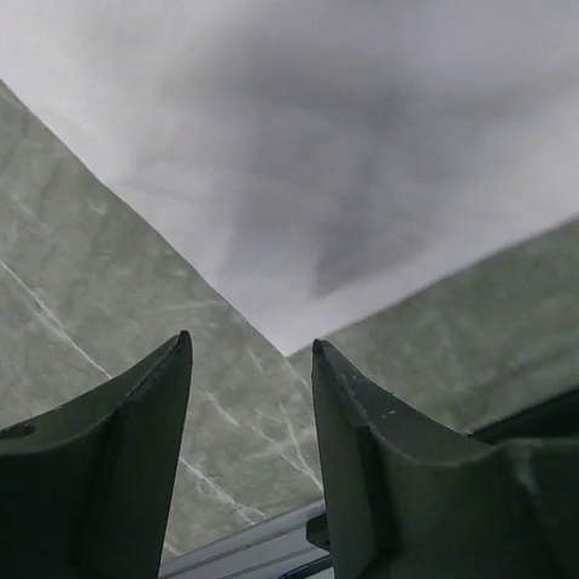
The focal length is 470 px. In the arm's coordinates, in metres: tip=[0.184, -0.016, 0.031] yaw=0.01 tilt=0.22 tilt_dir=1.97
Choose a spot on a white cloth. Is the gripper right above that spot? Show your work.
White cloth: at (332, 153)
Spot straight below the gripper: (260, 293)
Error right in the picture ~ 0.022 m
Error up in the picture ~ 0.054 m
Picture right, in the arm's axes = (cos(yaw), sin(yaw)) = (cos(0.01), sin(0.01)) = (1.000, 0.010)
Picture up, in the arm's axes = (-sin(yaw), cos(yaw)) = (-0.010, 1.000)
Move = error right * picture right + error up * picture up = 0.022 * (1.000, 0.010) + 0.054 * (-0.010, 1.000) = (0.021, 0.054) m
New position = tip + move = (0.184, -0.016) + (0.021, 0.054) = (0.205, 0.038) m
Distance to move = sqrt(0.021**2 + 0.054**2) = 0.058 m
Lined up (within 0.02 m)? 0.058 >= 0.02, so no
